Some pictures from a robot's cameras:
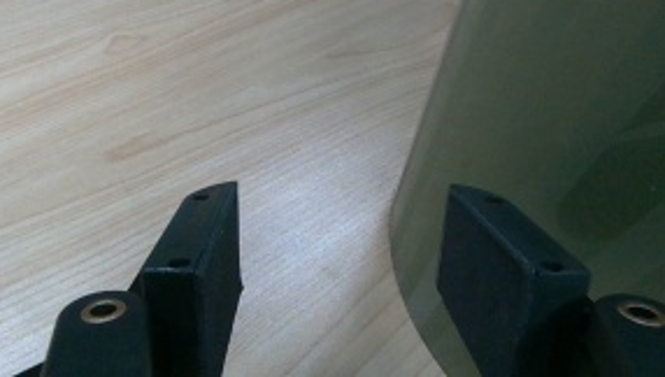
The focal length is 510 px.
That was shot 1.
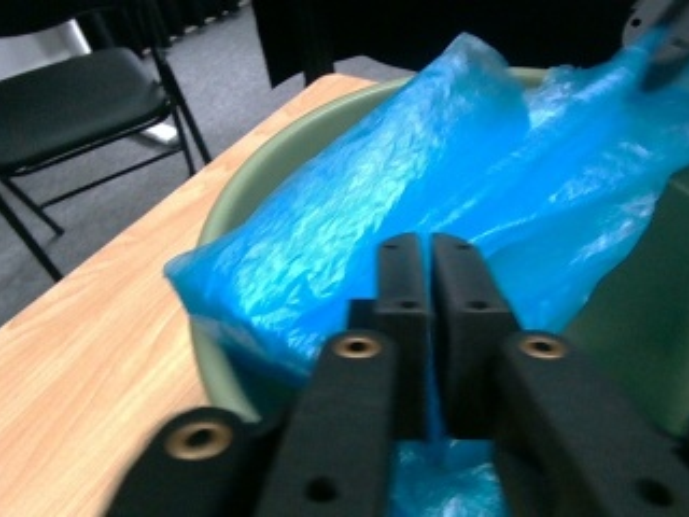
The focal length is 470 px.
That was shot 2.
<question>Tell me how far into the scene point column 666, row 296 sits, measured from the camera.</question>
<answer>About 0.209 metres from the camera.</answer>
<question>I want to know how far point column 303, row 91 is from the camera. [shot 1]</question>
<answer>0.231 metres.</answer>
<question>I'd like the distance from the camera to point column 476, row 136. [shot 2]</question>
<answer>I'd say 0.146 metres.</answer>
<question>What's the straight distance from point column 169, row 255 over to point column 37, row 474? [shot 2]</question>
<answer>0.197 metres</answer>
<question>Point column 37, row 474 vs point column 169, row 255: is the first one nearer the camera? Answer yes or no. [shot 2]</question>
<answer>Yes</answer>
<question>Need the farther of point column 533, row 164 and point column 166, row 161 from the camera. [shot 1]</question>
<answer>point column 166, row 161</answer>
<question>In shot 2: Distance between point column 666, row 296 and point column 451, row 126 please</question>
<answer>I'd say 0.146 metres.</answer>
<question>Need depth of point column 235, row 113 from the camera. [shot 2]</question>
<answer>It's 1.811 metres away.</answer>
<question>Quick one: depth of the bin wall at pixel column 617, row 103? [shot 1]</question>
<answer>Around 0.096 metres.</answer>
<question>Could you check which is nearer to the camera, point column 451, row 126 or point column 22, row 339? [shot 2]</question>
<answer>The nearer one is point column 451, row 126.</answer>
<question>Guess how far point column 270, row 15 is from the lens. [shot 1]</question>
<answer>It's 0.263 metres away.</answer>
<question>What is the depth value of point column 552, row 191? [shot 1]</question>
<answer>Depth: 0.096 metres.</answer>
